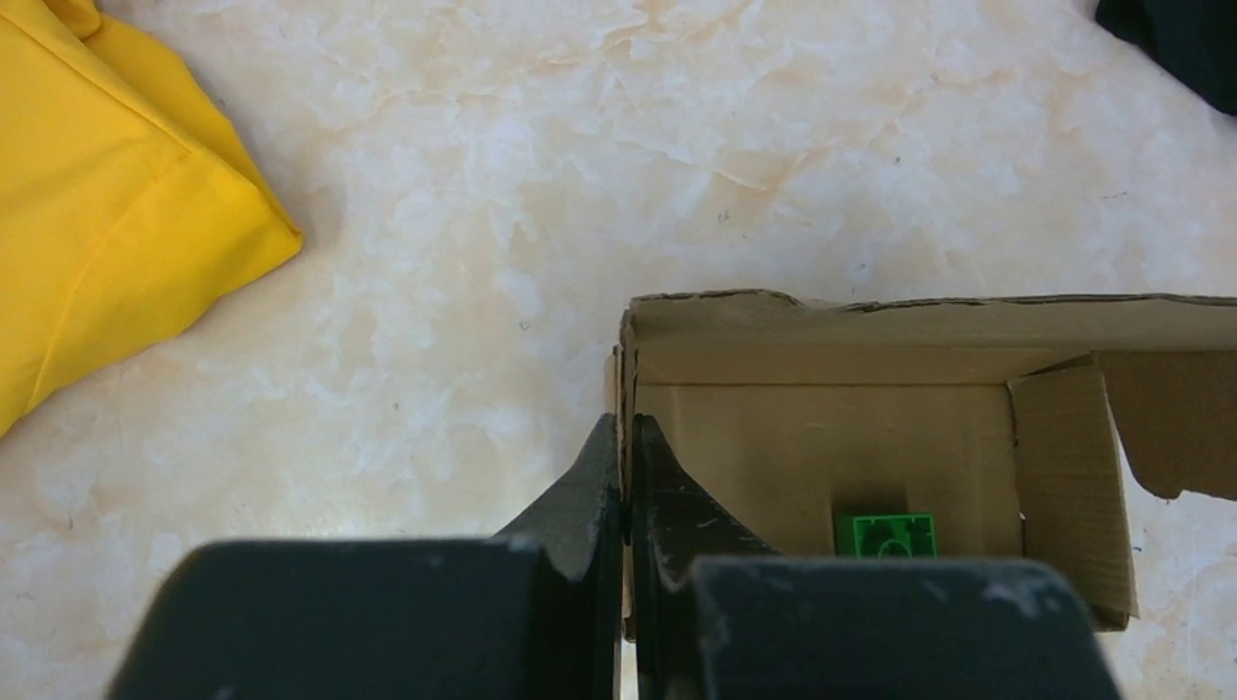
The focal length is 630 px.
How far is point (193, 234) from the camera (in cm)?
23.0
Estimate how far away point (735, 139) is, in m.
0.29
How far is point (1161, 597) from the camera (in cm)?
26.8
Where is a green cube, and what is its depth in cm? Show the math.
Position in the image: (870, 535)
Endpoints: (835, 537), (934, 535)
Size in the image = √((934 − 835)² + (537 − 535)²) = 99 px
Actual size ≈ 3.9 cm
Distance from the camera = focal length × actual size / size in the image = 630 × 3.9 / 99 = 24.8 cm
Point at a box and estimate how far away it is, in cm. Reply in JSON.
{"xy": [943, 407], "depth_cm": 27.1}
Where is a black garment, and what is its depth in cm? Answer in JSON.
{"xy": [1183, 29], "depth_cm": 29.6}
